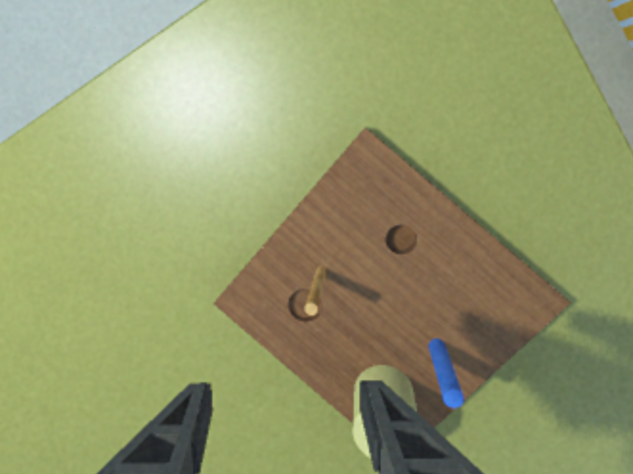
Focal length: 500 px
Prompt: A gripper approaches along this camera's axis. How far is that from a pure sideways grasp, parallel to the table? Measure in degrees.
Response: 76 deg.

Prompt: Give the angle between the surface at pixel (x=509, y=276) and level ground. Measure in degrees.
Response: 0 deg.

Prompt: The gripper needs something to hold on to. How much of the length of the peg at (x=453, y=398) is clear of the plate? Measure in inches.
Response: 2 inches.

